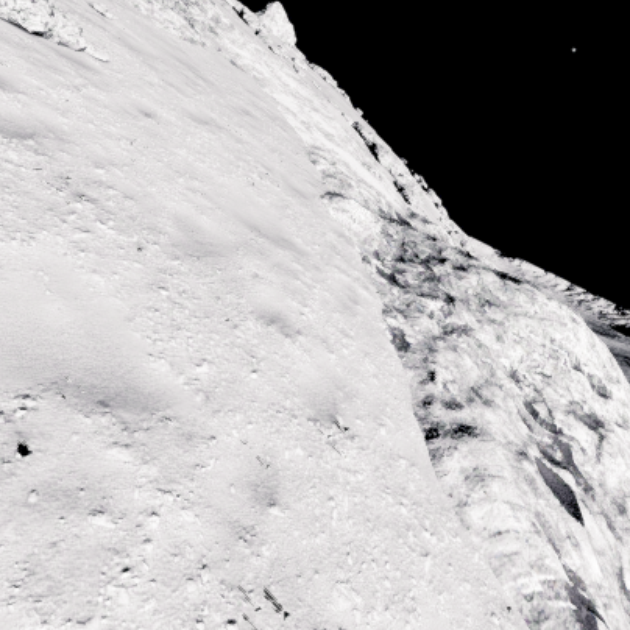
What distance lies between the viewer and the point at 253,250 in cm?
653

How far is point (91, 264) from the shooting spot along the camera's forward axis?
4.38 m

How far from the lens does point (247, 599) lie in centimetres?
326

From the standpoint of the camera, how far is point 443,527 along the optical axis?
17.3 ft

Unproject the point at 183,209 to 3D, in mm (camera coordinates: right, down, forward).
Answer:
(-1625, -1326, 6139)

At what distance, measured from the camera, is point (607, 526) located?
776cm

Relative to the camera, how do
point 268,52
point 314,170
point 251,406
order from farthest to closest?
point 268,52 > point 314,170 > point 251,406

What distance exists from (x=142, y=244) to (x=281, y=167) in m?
5.58

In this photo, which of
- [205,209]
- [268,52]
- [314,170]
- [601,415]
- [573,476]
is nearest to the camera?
[205,209]

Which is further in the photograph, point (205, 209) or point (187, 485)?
point (205, 209)

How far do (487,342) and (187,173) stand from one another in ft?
18.9

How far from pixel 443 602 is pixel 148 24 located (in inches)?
496

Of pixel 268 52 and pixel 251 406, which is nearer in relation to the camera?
pixel 251 406

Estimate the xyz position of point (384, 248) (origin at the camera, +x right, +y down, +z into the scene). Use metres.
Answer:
(1.45, -1.41, 10.24)

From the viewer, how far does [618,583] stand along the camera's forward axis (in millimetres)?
7287

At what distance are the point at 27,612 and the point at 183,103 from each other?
842 centimetres

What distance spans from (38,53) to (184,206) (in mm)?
3160

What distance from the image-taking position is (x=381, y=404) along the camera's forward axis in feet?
19.9

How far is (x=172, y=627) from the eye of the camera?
286 centimetres

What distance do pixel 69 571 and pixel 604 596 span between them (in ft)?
21.3

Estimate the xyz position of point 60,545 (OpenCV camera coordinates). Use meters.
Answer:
(-1.31, 1.17, 2.73)

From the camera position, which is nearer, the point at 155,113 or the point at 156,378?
the point at 156,378

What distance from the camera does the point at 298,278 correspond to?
6783mm
